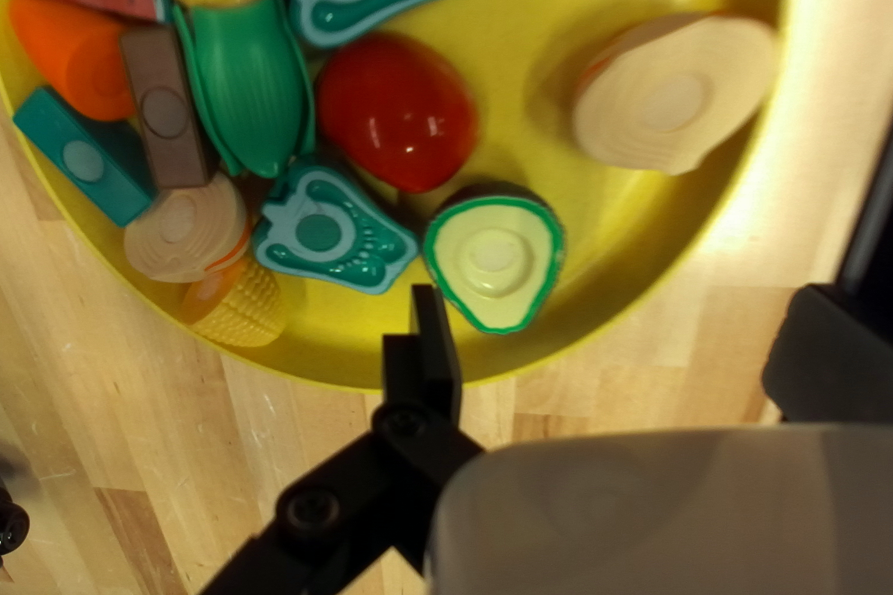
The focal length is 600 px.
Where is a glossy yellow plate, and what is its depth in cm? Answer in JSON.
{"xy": [627, 253], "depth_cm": 22.2}
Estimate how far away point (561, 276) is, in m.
0.237
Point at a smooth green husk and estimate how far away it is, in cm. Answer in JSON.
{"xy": [252, 83], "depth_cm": 18.8}
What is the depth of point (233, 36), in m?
0.180
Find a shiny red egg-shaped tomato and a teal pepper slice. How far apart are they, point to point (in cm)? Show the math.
Shiny red egg-shaped tomato: at (396, 109), depth ≈ 18.9 cm
Teal pepper slice: at (331, 235), depth ≈ 21.8 cm
Gap in the image plane ≈ 4.3 cm
Depth gap = 21.8 - 18.9 = 2.9 cm
Distance = sqrt(gap in the image plane^2 + depth gap^2) = sqrt(4.3^2 + 2.9^2) = 5.2 cm
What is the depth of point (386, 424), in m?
0.103
